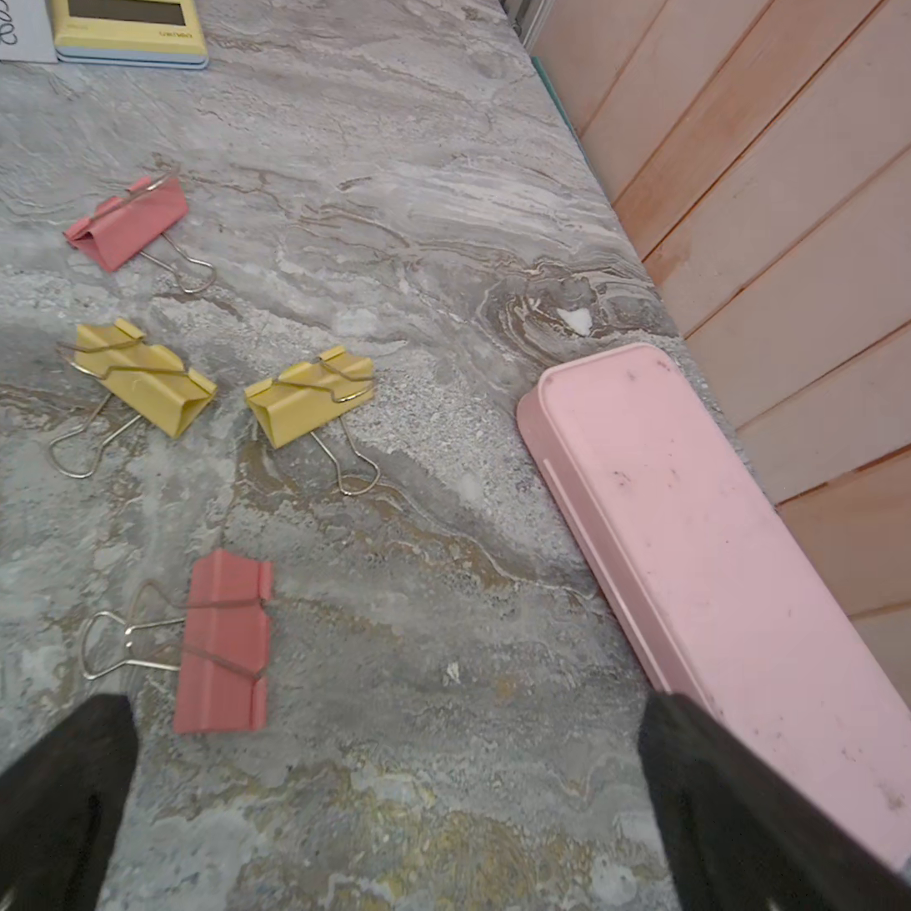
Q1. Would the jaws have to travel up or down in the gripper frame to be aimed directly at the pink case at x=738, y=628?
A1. It's down in the gripper's frame.

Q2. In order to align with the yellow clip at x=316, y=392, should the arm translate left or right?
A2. Confirmed: left.

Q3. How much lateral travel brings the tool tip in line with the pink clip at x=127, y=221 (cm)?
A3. It comes to 12.0cm left.

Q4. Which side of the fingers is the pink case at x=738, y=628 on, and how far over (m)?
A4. Should be 0.138m right.

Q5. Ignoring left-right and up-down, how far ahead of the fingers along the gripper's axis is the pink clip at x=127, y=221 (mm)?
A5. Still 194mm.

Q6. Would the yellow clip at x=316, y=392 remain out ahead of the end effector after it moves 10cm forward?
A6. yes

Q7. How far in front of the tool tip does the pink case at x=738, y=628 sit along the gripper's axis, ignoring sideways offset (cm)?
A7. 10.2cm forward.

